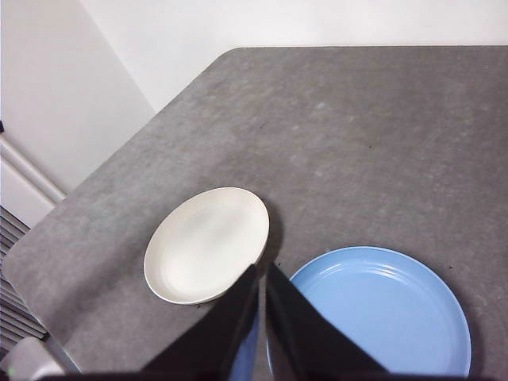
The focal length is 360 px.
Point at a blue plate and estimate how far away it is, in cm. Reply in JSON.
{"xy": [376, 294], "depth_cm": 40.6}
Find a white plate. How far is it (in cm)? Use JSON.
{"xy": [209, 240], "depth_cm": 55.3}
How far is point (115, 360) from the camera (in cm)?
47.1
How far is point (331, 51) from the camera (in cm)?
80.9
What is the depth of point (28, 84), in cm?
120.8
